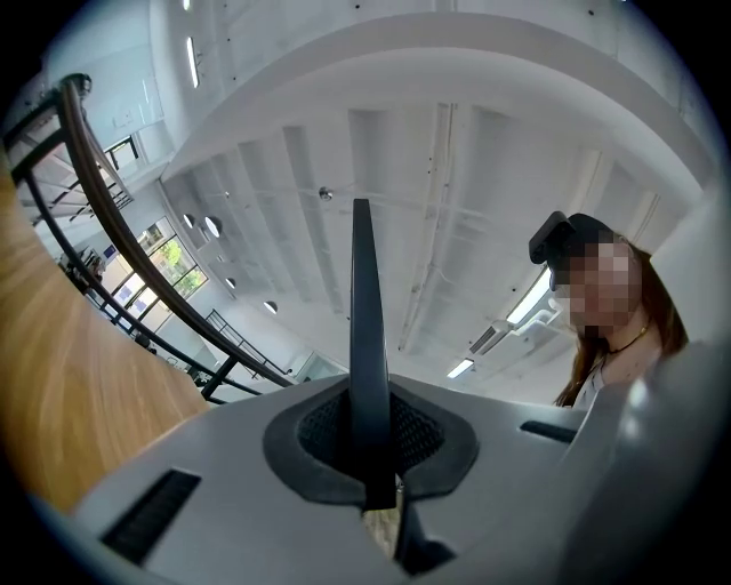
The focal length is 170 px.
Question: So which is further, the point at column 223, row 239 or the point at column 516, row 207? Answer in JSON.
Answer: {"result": "point at column 223, row 239"}

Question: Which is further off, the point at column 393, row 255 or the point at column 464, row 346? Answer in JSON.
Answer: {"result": "point at column 464, row 346"}

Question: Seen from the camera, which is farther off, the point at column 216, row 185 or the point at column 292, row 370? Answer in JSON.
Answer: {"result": "point at column 292, row 370"}

